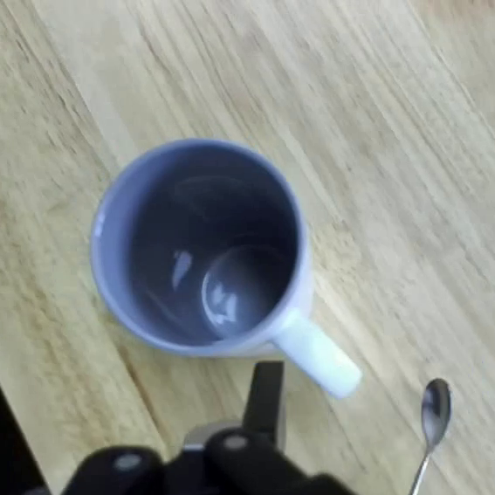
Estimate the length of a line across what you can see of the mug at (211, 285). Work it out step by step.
Actual size ≈ 7.7 cm
Opposite edges: (119, 321), (309, 249)
Apparent size = √((309 − 119)² + (321 − 249)²) = 203 px
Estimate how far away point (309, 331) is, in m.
0.261
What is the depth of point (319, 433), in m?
0.359
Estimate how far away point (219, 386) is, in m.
0.367
